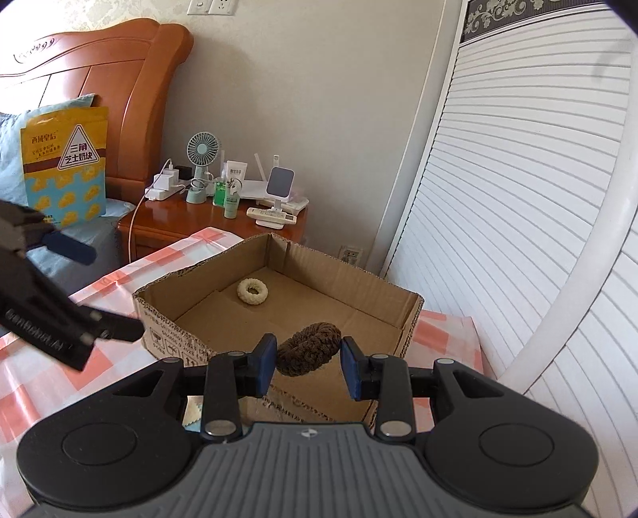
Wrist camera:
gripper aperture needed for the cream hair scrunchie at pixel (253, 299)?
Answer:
4.1 centimeters.
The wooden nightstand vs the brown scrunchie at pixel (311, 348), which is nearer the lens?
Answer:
The brown scrunchie.
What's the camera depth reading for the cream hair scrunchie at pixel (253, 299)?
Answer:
38.5 centimeters.
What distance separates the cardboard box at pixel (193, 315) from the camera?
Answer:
34.4 centimeters.
